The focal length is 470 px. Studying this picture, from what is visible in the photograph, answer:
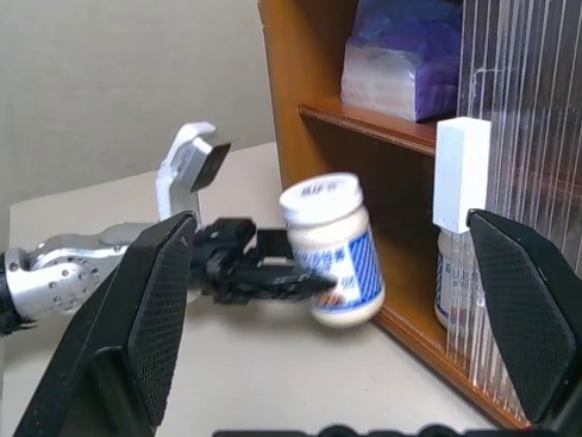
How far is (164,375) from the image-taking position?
3.28 inches

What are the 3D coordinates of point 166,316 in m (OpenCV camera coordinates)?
(-0.022, 0.017, 0.085)

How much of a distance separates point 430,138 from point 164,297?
0.23m

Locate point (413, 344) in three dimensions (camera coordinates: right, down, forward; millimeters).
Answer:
(86, 88, 333)

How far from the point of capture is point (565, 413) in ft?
0.24

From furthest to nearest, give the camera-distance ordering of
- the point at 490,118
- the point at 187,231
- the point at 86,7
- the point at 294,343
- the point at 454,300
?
the point at 86,7 > the point at 294,343 > the point at 454,300 > the point at 490,118 > the point at 187,231

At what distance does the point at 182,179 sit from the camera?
32.0 centimetres

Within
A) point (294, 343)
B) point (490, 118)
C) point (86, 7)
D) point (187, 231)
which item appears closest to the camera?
point (187, 231)

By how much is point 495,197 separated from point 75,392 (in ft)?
0.72

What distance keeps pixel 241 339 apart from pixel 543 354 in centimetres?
32.6

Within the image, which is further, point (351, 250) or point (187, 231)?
point (351, 250)

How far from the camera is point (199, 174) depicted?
31.9 cm

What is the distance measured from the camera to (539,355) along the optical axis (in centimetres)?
7.8

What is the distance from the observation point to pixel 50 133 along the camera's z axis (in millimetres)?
919

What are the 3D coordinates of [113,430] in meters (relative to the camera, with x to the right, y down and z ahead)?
(-0.027, 0.032, 0.073)

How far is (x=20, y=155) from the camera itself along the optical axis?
35.91 inches

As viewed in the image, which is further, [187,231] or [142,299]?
[187,231]

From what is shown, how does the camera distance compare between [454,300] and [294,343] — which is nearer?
[454,300]

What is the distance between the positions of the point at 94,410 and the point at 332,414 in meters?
0.27

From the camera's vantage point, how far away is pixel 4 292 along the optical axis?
316mm

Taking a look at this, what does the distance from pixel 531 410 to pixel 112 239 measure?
31.9cm

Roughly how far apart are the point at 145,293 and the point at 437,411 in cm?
28.0

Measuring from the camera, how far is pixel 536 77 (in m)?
0.20
